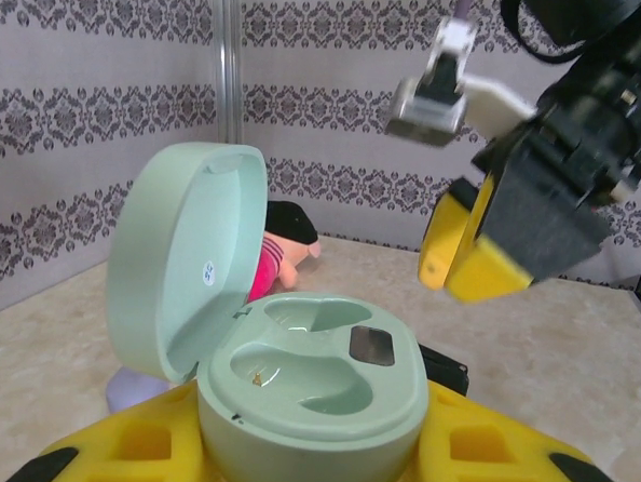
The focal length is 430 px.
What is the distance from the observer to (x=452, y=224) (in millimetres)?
283

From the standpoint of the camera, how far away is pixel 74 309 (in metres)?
0.48

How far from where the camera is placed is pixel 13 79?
45.4 centimetres

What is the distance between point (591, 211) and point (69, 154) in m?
0.56

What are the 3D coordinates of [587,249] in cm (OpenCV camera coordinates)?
(12.4, 0.4, 19.9)

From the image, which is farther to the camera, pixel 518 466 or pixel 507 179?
pixel 507 179

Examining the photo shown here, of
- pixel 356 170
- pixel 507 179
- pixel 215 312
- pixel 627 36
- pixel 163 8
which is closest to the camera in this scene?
pixel 215 312

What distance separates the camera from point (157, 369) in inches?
2.59

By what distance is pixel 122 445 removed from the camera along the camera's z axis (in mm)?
65

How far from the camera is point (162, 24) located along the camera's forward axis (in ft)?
2.11

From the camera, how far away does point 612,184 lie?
0.683ft

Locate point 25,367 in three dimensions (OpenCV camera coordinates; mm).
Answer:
(-279, 120, 387)

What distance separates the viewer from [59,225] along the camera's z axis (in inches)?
20.98

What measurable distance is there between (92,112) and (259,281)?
32.1cm

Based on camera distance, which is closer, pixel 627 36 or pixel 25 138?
pixel 627 36

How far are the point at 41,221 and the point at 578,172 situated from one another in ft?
1.82

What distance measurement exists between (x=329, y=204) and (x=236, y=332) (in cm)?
74.5
